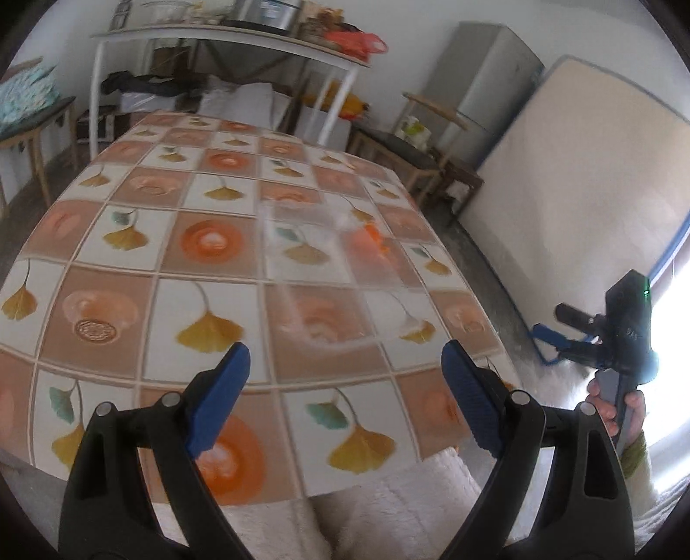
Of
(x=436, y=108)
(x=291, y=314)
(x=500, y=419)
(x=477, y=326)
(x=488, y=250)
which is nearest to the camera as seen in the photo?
(x=500, y=419)

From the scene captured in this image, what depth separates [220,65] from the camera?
1188 millimetres

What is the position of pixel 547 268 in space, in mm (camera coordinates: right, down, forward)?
(1210, -66, 1267)

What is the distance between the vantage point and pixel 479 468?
0.646 m

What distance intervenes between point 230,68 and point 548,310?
100.84 inches

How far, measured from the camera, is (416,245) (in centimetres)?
42.9

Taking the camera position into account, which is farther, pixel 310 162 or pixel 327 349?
pixel 310 162

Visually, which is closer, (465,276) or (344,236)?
(344,236)

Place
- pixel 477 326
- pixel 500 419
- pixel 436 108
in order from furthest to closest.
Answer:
pixel 436 108 → pixel 477 326 → pixel 500 419

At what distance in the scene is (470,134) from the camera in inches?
65.78

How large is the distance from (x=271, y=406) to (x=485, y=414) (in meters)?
0.152

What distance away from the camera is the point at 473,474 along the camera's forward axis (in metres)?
0.624

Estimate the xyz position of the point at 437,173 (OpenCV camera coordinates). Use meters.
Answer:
(0.503, -0.577, 1.318)

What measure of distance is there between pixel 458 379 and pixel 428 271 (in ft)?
1.020

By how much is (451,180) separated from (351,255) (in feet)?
4.545

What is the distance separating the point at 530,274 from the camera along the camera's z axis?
137.4cm

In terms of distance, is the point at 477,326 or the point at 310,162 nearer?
the point at 477,326

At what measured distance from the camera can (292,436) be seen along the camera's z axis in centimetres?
16.5

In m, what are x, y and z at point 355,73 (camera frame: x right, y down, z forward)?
(0.037, -0.762, 0.771)

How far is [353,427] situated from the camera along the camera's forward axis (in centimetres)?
18.7

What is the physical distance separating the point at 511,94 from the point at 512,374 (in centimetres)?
218.4

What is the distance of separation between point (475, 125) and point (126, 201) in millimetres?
2151

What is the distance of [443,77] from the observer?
1.603 m
